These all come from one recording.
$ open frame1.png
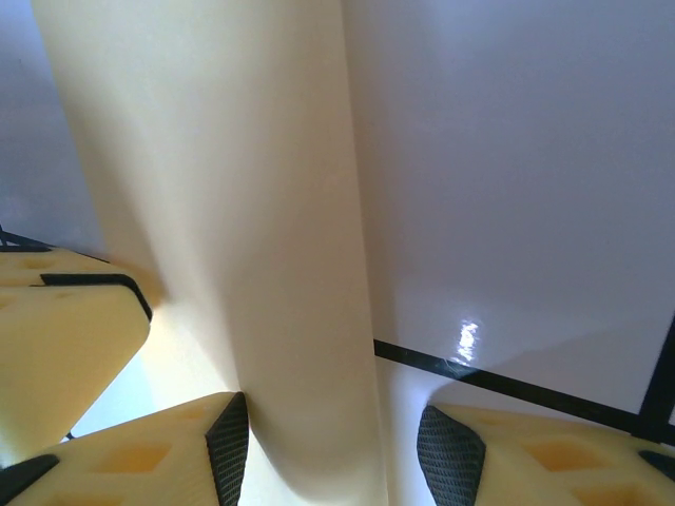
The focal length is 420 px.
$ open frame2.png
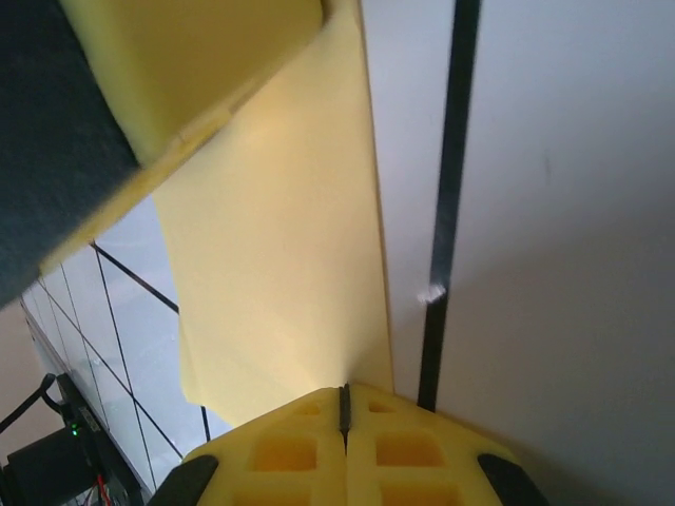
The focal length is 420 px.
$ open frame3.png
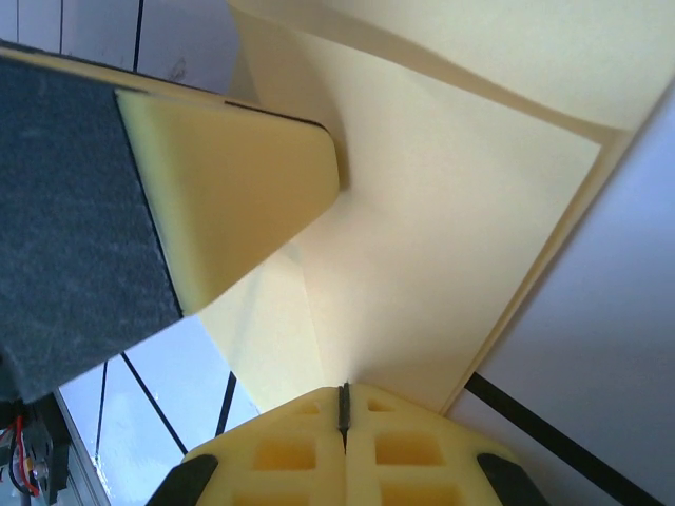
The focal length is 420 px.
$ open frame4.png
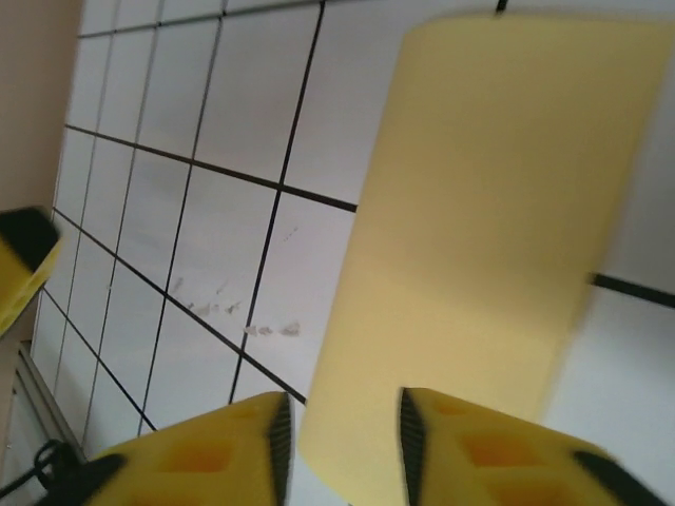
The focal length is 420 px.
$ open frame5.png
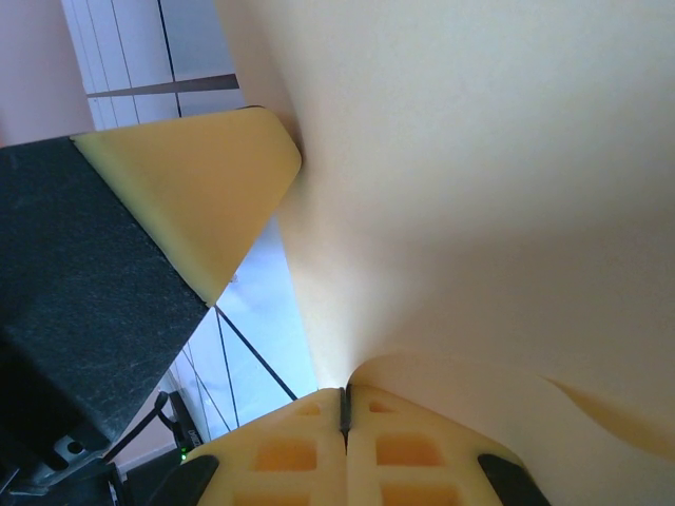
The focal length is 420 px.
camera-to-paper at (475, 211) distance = 6 centimeters
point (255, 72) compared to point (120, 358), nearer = point (120, 358)
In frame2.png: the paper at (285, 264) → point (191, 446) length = 15 centimeters
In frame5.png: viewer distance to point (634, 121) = 4 centimeters
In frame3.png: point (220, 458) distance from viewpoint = 6 centimeters
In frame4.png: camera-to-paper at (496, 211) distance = 15 centimeters
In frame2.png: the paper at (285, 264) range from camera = 10 centimeters
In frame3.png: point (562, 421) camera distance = 7 centimeters
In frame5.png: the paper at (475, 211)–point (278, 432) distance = 5 centimeters
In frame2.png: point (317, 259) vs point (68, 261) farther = point (68, 261)
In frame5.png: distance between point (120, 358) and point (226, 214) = 3 centimeters
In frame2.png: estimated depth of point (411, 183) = 7 centimeters
